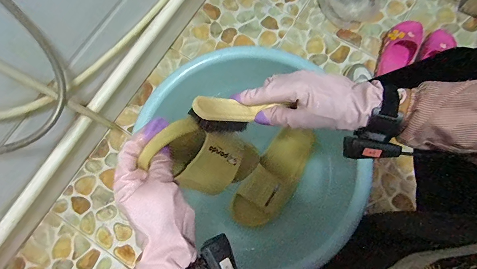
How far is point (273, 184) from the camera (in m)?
0.58
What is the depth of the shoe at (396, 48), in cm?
87.8
